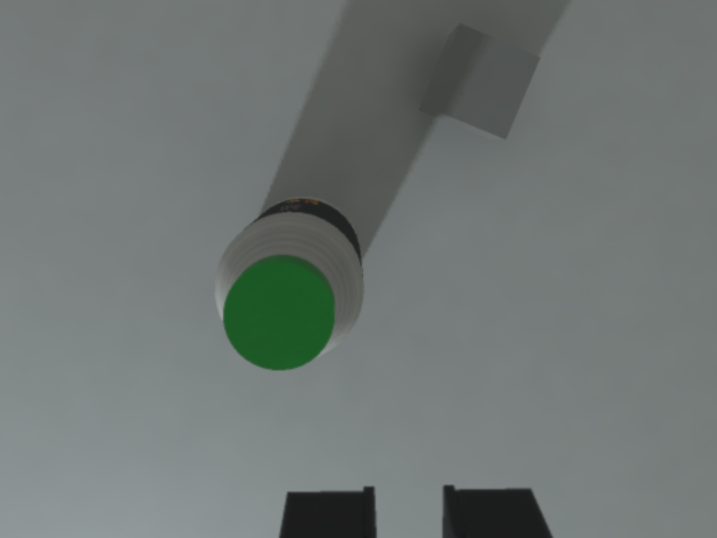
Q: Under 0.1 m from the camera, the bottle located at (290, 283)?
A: No.
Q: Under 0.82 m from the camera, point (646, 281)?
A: Yes.
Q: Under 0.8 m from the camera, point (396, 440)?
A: Yes.
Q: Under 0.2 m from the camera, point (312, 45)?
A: No.
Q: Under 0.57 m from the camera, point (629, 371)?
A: Yes.
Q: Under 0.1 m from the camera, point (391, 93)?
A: No.
